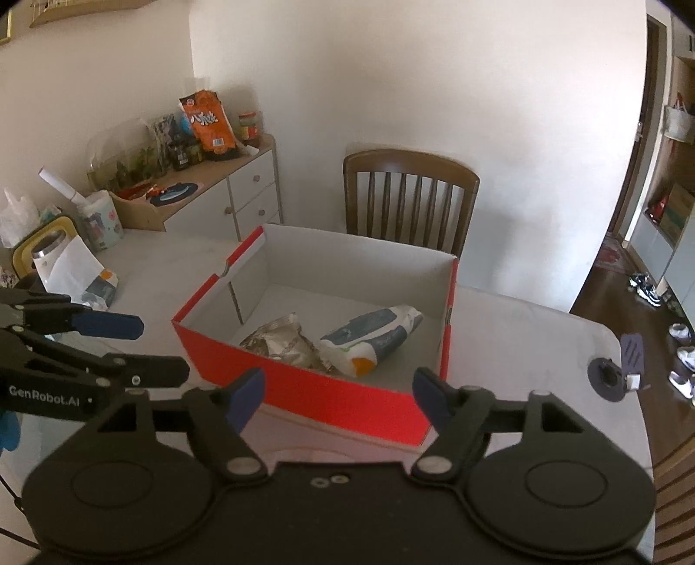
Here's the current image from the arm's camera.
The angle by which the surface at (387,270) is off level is 88°.
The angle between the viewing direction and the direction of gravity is 50°.
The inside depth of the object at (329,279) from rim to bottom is 11 cm.
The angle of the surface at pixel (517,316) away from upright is 90°.
